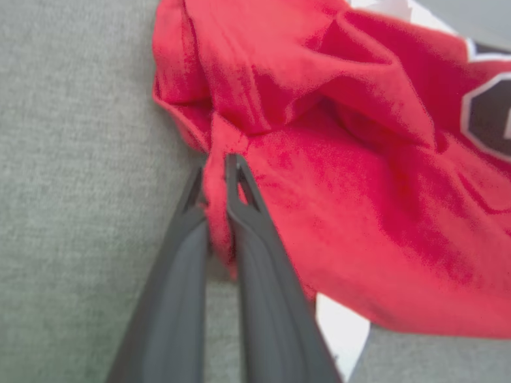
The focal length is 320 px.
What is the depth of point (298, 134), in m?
0.144
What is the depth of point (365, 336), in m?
0.113
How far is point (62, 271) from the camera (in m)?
0.094
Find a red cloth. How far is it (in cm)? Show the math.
Position in the image: (454, 221)
Endpoints: (333, 297), (441, 32)
Apparent size = √((441 − 333)² + (297 − 32)²) = 286 px
Actual size ≈ 11.6 cm
Depth = focal length × actual size ÷ apparent size = 320 × 11.6 ÷ 286 = 13.0 cm
